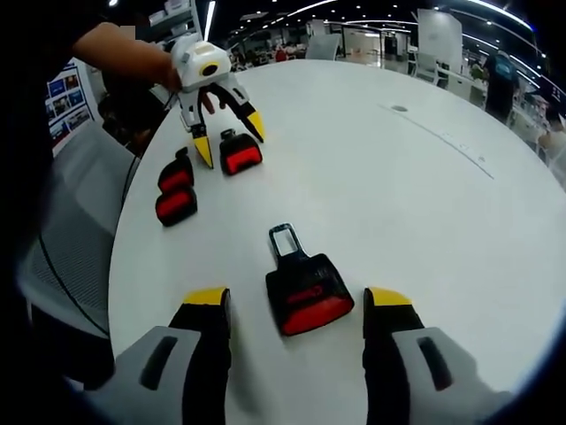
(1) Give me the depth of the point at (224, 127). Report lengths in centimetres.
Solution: 37.3
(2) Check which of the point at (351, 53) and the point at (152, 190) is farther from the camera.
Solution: point at (351, 53)
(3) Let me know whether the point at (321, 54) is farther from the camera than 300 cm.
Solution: nope
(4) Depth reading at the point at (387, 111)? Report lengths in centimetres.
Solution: 32.1
